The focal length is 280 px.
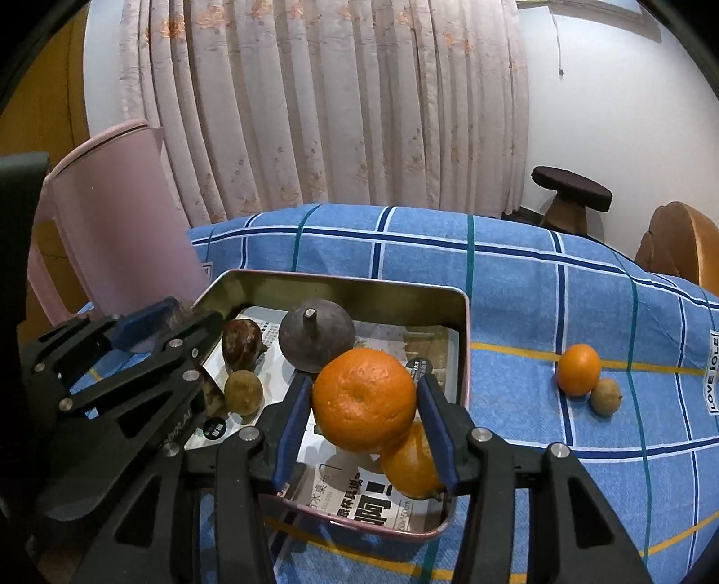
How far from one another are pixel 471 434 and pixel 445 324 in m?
0.132

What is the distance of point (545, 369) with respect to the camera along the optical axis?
0.555ft

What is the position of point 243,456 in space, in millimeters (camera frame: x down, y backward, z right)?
(41, -64, -33)

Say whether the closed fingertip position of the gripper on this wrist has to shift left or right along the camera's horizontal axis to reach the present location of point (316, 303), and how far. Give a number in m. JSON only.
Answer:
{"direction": "left", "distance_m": 0.031}

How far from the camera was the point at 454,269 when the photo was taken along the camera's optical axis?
20.8 cm

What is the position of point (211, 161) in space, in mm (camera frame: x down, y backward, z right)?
(-450, -663, -461)

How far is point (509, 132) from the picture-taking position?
1.444 m

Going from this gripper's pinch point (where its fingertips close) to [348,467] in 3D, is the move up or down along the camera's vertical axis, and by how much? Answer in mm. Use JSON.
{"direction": "down", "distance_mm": 52}

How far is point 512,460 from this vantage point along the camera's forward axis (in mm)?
61

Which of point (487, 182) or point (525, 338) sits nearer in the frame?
point (525, 338)

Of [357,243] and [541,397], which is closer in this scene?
[541,397]

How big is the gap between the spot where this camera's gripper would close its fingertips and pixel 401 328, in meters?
0.091

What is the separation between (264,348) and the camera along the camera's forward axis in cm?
20.9

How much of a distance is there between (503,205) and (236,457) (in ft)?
7.469

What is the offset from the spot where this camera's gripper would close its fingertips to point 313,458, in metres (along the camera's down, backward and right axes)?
(0.050, -0.012, -0.029)

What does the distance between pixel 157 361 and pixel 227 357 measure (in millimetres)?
92

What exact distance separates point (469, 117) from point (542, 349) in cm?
161.7

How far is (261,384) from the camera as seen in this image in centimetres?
18.4

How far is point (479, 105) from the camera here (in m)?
1.205

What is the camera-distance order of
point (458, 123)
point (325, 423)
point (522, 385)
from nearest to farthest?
point (325, 423), point (522, 385), point (458, 123)

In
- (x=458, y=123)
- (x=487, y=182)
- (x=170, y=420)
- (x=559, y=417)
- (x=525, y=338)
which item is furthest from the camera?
(x=487, y=182)

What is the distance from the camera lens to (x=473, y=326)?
20.2 cm

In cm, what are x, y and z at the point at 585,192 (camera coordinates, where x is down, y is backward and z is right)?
(-71.1, -115.9, 135.8)

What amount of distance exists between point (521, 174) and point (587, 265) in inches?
87.16

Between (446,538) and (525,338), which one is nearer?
(446,538)

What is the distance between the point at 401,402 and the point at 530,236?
0.187 m

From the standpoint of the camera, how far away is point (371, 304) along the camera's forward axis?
207 mm
